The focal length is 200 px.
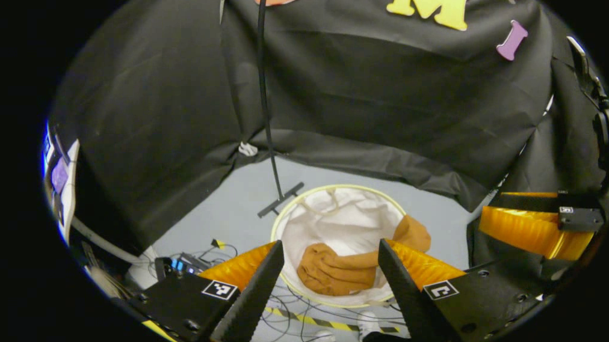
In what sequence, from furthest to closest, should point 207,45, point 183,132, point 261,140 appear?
point 261,140
point 183,132
point 207,45

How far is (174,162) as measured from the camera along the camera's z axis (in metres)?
0.82

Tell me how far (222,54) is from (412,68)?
2.796ft

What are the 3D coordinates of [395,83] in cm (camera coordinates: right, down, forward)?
(33.1, -37.4, 59.2)

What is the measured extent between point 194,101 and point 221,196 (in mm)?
573

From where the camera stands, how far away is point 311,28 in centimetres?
53.9

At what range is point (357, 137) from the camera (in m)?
0.84

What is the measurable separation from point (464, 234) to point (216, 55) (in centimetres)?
154.0

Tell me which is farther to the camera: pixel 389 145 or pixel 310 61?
pixel 389 145

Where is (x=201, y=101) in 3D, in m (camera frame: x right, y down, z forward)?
(-0.522, -0.372, 0.789)

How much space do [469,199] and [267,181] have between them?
106.5cm

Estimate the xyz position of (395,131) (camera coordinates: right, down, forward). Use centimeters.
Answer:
(38.8, -19.4, 74.1)

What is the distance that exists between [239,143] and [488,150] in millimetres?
1354

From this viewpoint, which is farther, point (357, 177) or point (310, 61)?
point (357, 177)

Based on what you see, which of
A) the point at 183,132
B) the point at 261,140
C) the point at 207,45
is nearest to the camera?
the point at 207,45

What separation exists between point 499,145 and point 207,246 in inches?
58.65

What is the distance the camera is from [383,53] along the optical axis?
52.0 cm

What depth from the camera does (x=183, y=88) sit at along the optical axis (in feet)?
2.22

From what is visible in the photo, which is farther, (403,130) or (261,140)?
(261,140)

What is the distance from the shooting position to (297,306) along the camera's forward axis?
549 mm

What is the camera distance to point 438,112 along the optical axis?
0.60m

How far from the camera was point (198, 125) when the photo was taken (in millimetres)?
849

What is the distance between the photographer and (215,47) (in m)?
0.66
